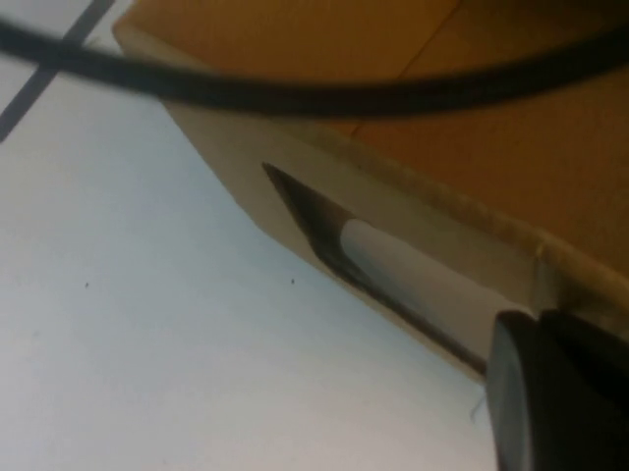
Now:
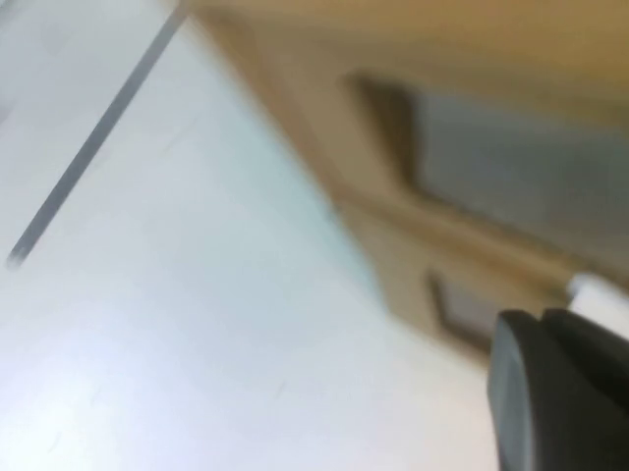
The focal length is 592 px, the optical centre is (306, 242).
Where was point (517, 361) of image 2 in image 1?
on the gripper
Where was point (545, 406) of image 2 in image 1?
on the gripper
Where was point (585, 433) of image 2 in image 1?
on the gripper
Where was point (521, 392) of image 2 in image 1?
on the gripper
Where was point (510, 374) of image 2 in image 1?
on the gripper
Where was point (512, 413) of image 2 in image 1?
on the gripper
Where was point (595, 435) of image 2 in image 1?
on the gripper
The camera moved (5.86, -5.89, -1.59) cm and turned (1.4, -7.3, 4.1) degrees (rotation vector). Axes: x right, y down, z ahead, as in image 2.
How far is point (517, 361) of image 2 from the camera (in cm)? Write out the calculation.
Match in image 1: it moves with the camera, so can't triangulate
Depth by eye ≈ 9.9 cm
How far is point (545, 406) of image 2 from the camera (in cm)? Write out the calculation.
Match in image 1: it moves with the camera, so can't triangulate
Depth by eye ≈ 8.1 cm
